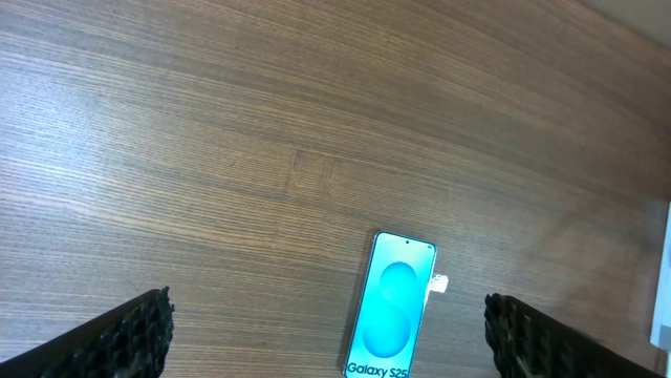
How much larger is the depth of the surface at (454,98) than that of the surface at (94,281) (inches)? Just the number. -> 4
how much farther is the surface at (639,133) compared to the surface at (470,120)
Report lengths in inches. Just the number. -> 3
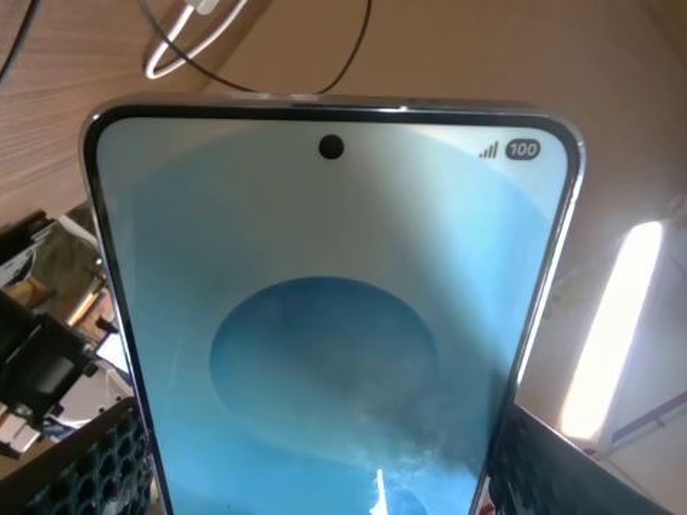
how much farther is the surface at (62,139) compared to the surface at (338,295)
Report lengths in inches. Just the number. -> 14
